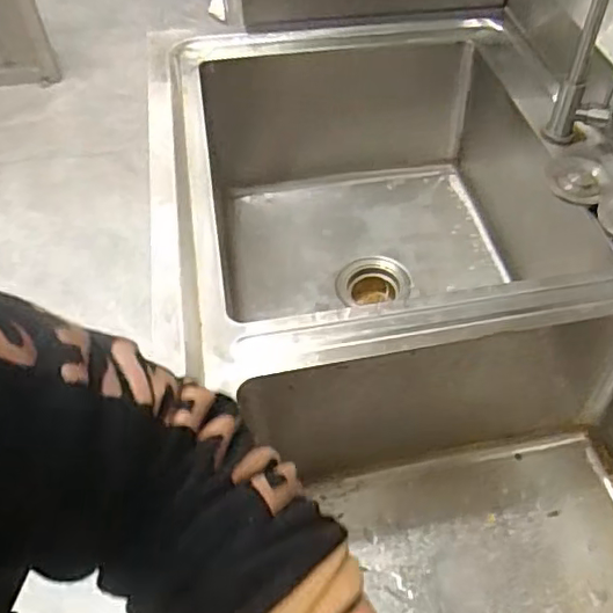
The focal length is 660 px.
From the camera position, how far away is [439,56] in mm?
975

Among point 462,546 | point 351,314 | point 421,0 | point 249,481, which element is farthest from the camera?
point 421,0

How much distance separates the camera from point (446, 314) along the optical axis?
61.7 cm

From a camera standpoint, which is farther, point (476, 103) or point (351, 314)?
point (476, 103)

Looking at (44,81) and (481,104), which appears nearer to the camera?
(481,104)

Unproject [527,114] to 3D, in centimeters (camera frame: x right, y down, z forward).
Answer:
(30.0, -26.1, 85.5)

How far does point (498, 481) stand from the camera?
29.94 inches

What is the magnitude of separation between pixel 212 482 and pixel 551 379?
48.4 cm

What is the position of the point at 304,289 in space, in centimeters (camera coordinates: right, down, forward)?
(-0.1, -2.6, 98.9)

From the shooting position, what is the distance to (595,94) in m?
0.767

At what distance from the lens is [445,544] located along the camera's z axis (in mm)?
727

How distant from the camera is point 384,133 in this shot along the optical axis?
3.698 ft

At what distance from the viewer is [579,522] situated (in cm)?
73.0

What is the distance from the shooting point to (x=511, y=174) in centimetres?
108.4

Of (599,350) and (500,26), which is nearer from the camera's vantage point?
(599,350)

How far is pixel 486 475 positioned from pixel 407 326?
265mm

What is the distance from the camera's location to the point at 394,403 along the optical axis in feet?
2.196

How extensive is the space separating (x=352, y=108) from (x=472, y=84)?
0.214m

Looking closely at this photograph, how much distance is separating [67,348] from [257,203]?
0.843 m

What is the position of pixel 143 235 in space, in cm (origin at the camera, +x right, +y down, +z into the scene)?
(-47.9, -21.3, 203.7)

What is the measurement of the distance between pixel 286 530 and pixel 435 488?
506mm

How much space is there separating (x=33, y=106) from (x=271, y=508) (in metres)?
2.339

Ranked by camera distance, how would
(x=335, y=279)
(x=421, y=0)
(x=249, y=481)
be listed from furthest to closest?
1. (x=421, y=0)
2. (x=335, y=279)
3. (x=249, y=481)
